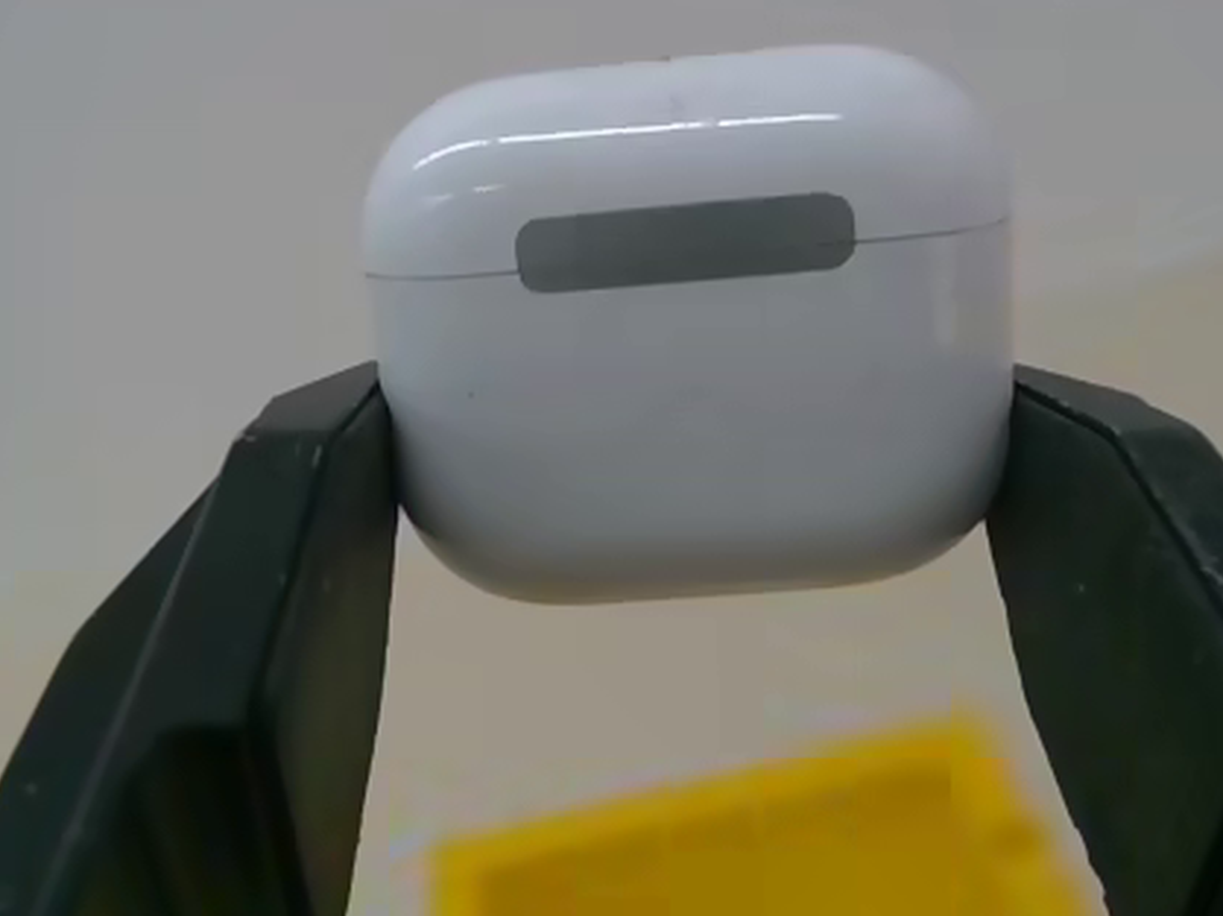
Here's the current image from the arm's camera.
To pick up the white case, how wide is it across (m)? Number only. Answer: 0.047
What distance separates the white case from the camera (m)? Number only. Answer: 0.085
